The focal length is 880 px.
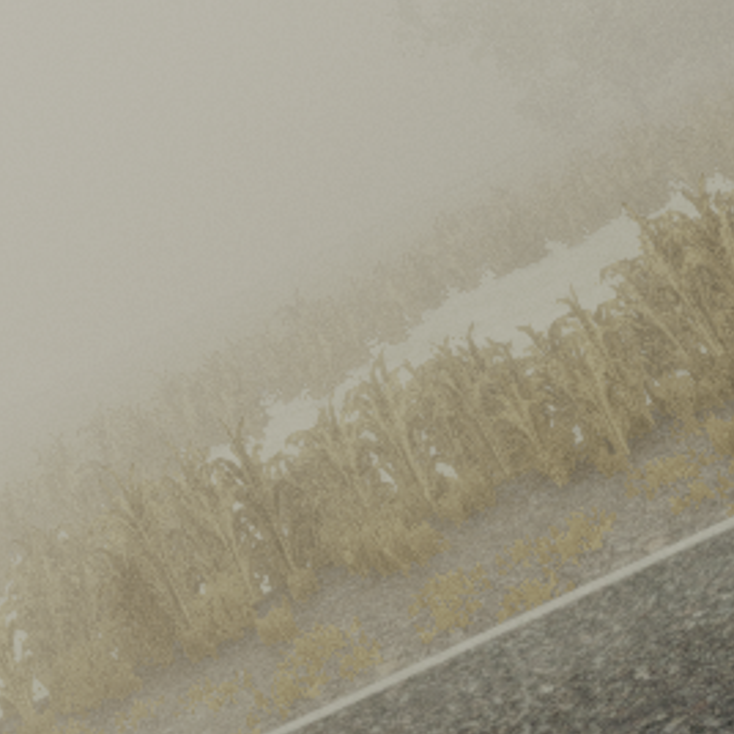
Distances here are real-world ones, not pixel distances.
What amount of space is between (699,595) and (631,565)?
83cm

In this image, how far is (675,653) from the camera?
234 inches

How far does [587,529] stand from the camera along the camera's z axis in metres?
8.26

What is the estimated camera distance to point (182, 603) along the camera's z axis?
10444 mm

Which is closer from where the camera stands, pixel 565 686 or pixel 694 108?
pixel 565 686

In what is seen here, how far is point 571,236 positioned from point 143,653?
50.9 feet

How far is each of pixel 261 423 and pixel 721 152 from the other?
1194cm

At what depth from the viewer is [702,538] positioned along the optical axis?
23.1ft

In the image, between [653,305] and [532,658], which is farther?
[653,305]

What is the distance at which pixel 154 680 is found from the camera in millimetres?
9728

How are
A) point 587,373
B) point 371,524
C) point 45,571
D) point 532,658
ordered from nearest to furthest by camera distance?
point 532,658 < point 587,373 < point 371,524 < point 45,571

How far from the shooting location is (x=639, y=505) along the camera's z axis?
8303 millimetres

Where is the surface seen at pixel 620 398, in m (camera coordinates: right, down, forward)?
(2.50, 0.20, 9.41)

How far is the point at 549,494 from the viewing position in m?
9.35

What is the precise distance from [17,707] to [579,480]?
652cm

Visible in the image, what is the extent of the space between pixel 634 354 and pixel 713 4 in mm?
32367

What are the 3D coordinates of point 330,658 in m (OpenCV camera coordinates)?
(-0.39, 2.43, 8.41)

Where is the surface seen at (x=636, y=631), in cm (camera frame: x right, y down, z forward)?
(168, 159, 633)

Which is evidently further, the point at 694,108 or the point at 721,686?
the point at 694,108

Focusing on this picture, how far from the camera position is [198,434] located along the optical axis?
63.5 ft

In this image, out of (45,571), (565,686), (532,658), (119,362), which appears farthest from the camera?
(119,362)
